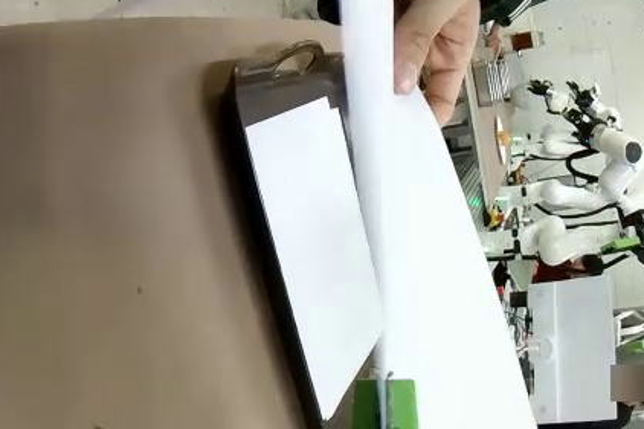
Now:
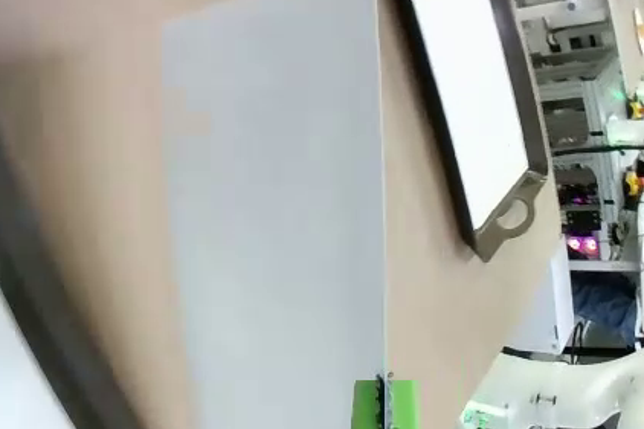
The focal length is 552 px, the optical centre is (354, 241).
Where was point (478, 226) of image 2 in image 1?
[330, 415]
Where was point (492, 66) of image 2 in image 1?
[346, 221]
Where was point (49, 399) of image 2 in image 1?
out of view
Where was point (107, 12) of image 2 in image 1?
out of view
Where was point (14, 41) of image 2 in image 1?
out of view
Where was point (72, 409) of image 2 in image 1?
out of view
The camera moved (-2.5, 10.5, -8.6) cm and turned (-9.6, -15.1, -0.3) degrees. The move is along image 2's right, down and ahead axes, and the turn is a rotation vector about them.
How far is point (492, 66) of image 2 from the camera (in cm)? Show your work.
Match in image 1: (346, 221)
Lens distortion: too large to triangulate
Estimated depth ≈ 70.0 cm
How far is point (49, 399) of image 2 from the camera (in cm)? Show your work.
Match in image 1: out of view, so can't triangulate
Estimated depth ≈ 25.9 cm
